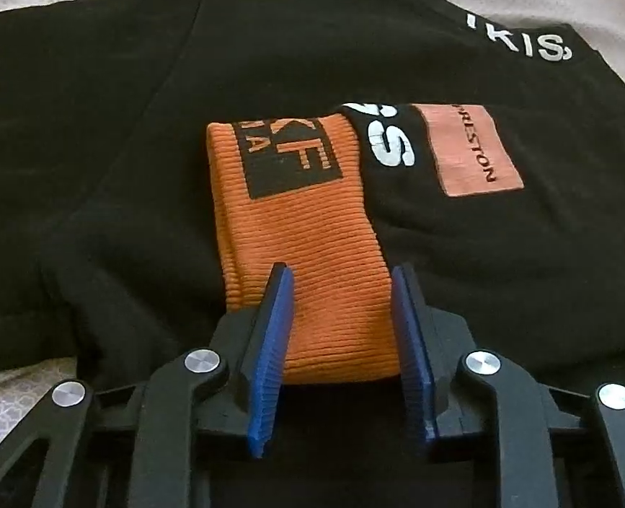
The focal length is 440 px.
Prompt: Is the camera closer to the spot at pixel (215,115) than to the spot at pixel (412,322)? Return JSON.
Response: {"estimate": false}

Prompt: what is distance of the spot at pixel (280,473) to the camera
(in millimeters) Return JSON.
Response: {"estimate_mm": 104}

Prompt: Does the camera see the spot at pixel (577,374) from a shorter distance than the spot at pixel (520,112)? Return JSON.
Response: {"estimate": true}

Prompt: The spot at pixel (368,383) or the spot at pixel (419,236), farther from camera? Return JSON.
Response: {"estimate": "spot at pixel (419,236)"}

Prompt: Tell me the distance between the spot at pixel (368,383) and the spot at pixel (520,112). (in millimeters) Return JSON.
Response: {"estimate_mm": 154}

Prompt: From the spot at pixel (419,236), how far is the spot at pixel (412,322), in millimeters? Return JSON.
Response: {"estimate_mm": 55}

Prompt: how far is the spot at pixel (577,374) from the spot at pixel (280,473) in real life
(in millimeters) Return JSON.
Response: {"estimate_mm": 109}

